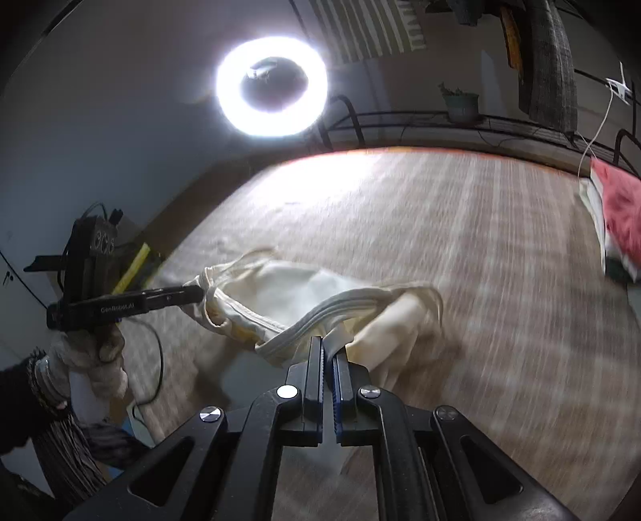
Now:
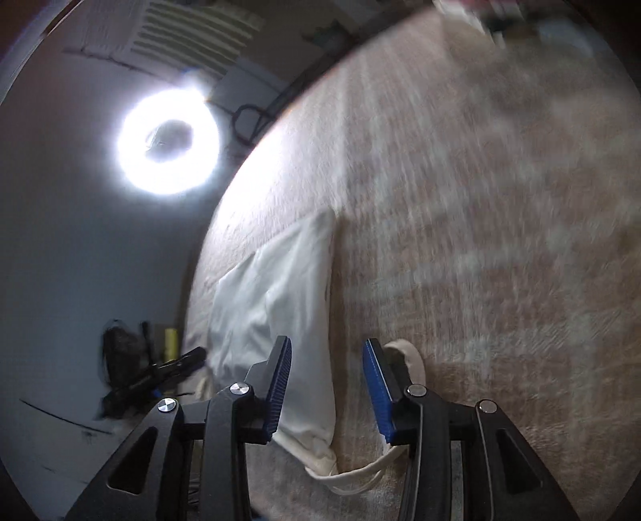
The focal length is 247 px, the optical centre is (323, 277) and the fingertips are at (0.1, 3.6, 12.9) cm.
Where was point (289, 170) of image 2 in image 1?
[386, 223]
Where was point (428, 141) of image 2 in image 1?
[521, 322]
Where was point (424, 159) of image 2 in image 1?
[512, 335]
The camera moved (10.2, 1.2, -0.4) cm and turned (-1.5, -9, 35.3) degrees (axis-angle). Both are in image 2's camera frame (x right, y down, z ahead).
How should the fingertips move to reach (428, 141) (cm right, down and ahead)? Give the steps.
In image 1: (521, 322)
Lens distortion: too large to triangulate
Depth ≈ 12.1 cm
Right of the camera ≈ 6.3 cm
Down from the camera ≈ -8.1 cm
From the fingertips = (right, down, depth) - fingertips = (6.3, -8.1, 12.1) - (0.1, 3.6, 12.9) = (6.2, -11.7, -0.8) cm
Between the fingers? no
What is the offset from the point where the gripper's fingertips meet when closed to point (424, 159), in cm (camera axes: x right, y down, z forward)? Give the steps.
In image 1: (512, 335)
Lens distortion: too large to triangulate
Depth ≈ 12.0 cm
Right of the camera ≈ 5.8 cm
Down from the camera ≈ -6.7 cm
From the fingertips = (right, down, depth) - fingertips = (5.8, -6.7, 12.0) - (0.1, 3.6, 12.9) = (5.7, -10.3, -0.9) cm
Between the fingers? no
